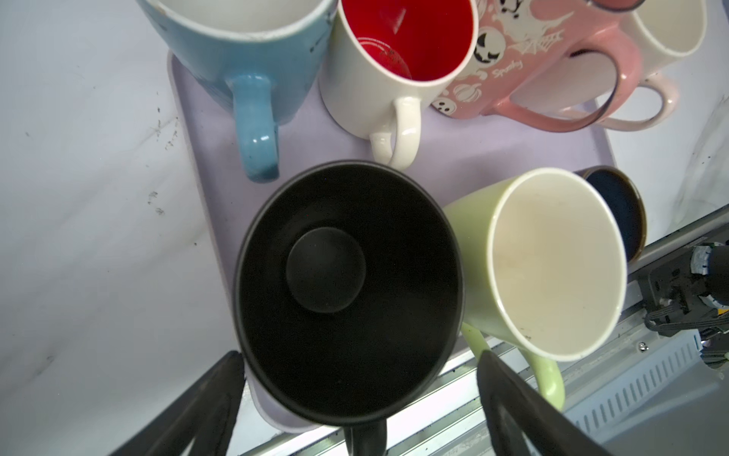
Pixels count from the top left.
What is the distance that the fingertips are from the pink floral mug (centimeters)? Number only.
18.0
